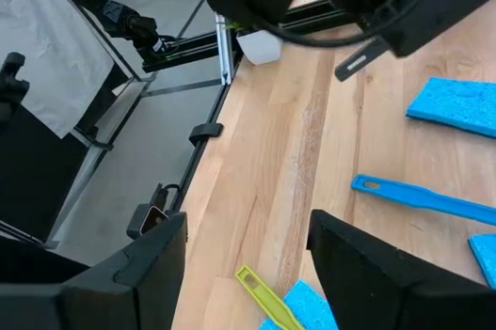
Q1. If y coordinates were measured upward from the bottom edge of the photo, which of the handle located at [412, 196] or the blue sponge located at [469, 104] would have the smaller y?
A1. the handle

Q2. If the image were rotated by four quarter turns, would the handle sit on the left or right?
A2. right

Q3. Scanning this photo from top to bottom, which do you reach first, the blue sponge or the handle?
A3. the blue sponge

